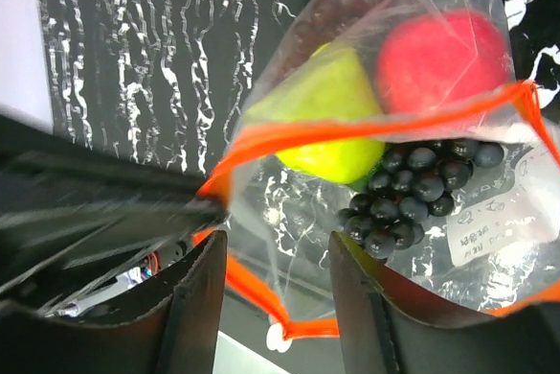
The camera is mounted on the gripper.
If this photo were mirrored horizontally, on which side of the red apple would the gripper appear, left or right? right
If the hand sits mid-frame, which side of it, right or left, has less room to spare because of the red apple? right
